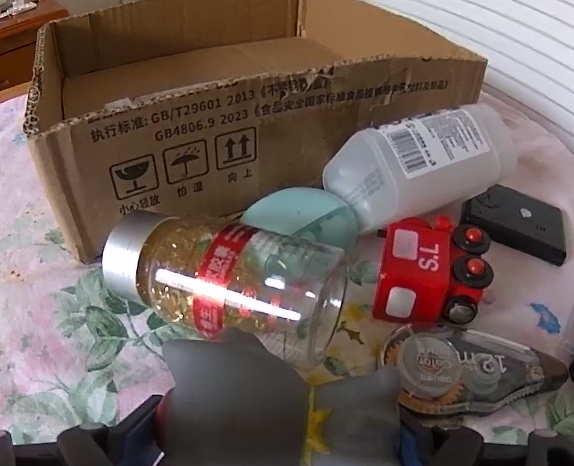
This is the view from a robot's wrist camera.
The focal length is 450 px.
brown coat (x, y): can't see any brown coat
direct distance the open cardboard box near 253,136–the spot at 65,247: 0.112 meters
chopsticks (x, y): chopsticks not visible
